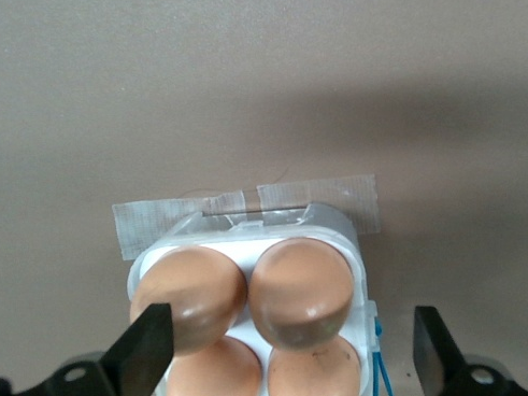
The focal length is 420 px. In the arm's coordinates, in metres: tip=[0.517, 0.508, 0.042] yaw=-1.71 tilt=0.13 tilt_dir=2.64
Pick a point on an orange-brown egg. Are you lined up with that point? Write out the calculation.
Orange-brown egg: pixel (303, 292)
Spot straight below the gripper: (296, 315)
Error right in the picture ≈ 0.003 m
Error up in the picture ≈ 0.013 m
Picture right, in the arm's axes = (cos(yaw), sin(yaw)) = (cos(-1.71), sin(-1.71)) = (-0.139, -0.990)
Picture up, in the arm's axes = (-sin(yaw), cos(yaw)) = (0.990, -0.139)
Move = error right × picture right + error up × picture up = 0.003 × (-0.139, -0.990) + 0.013 × (0.990, -0.139) = (0.012, -0.005) m
Target = tip + move = (0.517, 0.508) + (0.012, -0.005) = (0.529, 0.503) m
Length of the move = √(0.012² + (-0.005)²) = 0.013 m
Lined up (within 0.02 m)? 0.013 < 0.02, so yes
